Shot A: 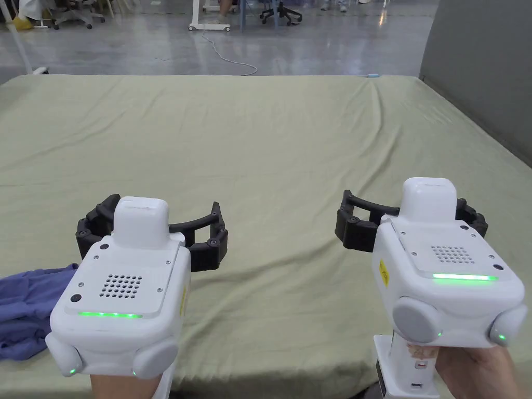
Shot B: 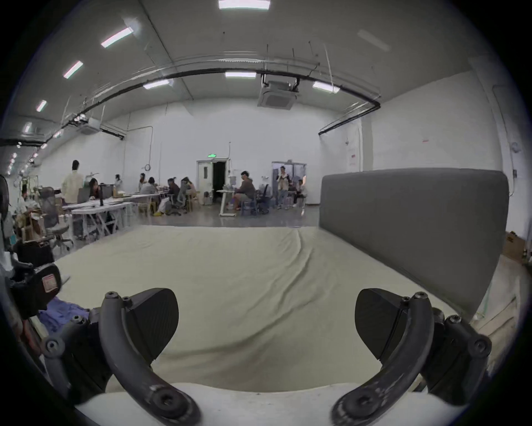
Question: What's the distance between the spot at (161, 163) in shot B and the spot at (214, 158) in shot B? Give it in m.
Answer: about 2.67 metres

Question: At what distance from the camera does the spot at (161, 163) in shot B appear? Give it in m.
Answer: about 6.17 metres

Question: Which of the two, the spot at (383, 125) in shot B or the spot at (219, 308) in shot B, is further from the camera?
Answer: the spot at (383, 125) in shot B

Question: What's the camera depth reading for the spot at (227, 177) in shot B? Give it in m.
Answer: about 6.81 metres

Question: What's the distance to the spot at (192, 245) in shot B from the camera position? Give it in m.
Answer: about 0.95 metres

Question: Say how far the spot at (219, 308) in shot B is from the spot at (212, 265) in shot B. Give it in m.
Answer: about 0.30 metres

